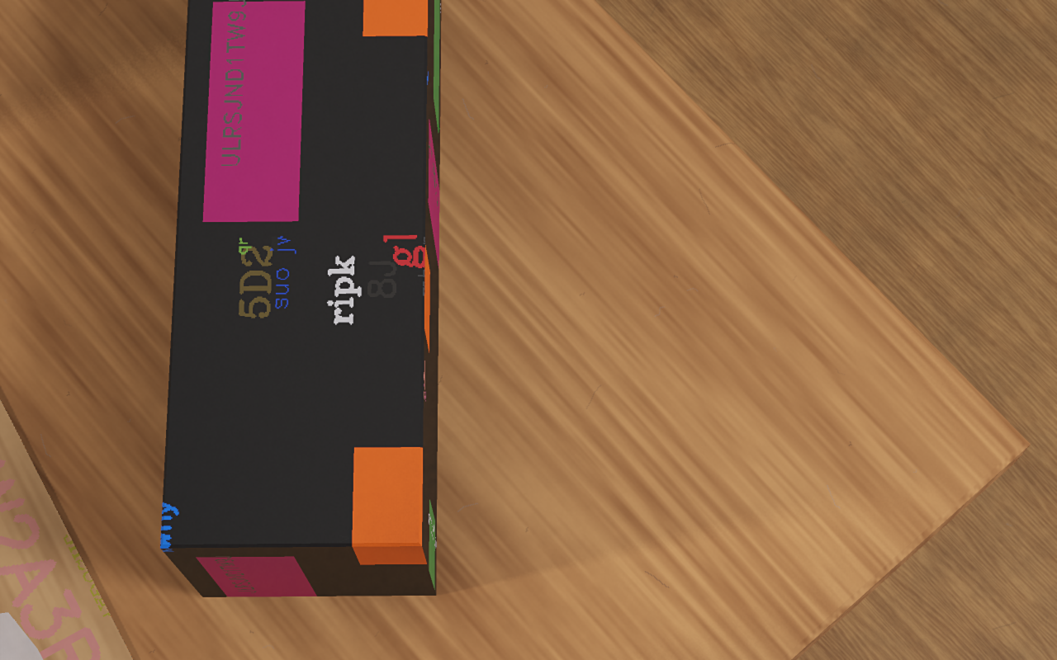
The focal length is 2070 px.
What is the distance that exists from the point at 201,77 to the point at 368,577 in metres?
0.151

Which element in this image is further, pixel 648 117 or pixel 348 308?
pixel 648 117

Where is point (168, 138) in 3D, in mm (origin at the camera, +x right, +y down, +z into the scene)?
(-116, -62, 664)

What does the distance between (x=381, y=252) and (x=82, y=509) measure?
0.132 m

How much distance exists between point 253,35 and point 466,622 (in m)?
0.183

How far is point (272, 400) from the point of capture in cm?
56.2

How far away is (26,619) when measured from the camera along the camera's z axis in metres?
0.615

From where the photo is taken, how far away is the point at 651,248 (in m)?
0.651

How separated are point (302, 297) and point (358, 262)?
18mm

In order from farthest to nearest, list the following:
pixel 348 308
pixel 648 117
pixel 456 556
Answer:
pixel 648 117 > pixel 456 556 > pixel 348 308

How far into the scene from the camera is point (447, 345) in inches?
25.26

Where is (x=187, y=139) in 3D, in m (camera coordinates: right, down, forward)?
(-0.097, -0.054, 0.586)

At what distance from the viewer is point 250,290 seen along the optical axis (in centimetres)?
57.2

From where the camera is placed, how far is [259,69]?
0.593 m

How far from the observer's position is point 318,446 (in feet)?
1.830

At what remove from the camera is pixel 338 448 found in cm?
55.8

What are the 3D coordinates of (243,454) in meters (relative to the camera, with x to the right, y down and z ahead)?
(-0.077, 0.034, 0.557)

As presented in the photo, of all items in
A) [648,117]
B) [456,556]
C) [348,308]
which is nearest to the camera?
[348,308]

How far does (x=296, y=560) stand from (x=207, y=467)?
36mm

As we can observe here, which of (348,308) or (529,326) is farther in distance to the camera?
(529,326)

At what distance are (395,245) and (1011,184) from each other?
44.18 inches

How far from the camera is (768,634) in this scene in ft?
2.009
